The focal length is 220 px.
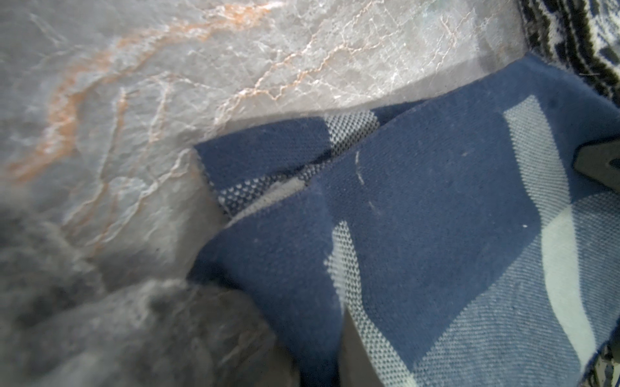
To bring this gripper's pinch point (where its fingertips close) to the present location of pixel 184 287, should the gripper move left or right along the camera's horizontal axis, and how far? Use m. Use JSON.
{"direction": "left", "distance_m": 0.047}

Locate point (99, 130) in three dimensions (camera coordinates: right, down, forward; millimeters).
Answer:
(-73, -19, 74)

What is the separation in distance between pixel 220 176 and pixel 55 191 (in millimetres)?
49

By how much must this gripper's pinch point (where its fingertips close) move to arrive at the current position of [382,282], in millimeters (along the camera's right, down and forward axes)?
(32, -12, 3)

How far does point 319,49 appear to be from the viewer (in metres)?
0.114

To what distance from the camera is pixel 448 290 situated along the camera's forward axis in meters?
0.109

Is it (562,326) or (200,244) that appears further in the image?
(562,326)

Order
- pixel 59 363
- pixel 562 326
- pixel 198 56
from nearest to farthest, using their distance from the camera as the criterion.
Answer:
1. pixel 59 363
2. pixel 198 56
3. pixel 562 326

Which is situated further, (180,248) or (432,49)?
(432,49)

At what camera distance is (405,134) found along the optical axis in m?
0.111

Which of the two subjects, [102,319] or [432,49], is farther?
[432,49]

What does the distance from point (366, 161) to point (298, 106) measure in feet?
0.136

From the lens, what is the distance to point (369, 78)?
0.127 meters

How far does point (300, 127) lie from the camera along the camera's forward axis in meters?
0.101

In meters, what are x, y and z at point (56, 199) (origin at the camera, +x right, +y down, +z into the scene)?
(-0.081, 0.003, 0.069)

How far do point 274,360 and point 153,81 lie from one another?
0.101 metres

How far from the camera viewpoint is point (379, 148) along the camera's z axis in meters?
0.106

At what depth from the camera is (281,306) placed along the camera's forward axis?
0.067m

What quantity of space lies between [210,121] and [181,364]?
0.087m

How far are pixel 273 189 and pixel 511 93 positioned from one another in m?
0.167

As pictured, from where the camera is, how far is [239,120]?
9.4 cm

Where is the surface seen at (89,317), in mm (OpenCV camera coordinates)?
(-70, 38, 69)

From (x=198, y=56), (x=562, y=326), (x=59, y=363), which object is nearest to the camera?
(x=59, y=363)

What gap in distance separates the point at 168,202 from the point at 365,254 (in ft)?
0.270

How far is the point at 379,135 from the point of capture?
0.106m

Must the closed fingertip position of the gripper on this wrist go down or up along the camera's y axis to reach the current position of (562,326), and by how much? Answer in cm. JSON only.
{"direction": "down", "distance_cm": 3.0}

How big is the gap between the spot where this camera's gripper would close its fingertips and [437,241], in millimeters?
72
